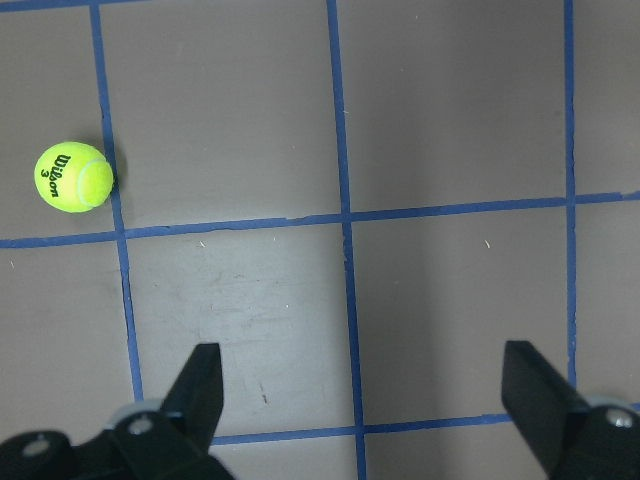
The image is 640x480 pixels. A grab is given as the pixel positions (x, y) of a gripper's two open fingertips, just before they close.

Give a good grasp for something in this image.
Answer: [[76, 132], [78, 222]]

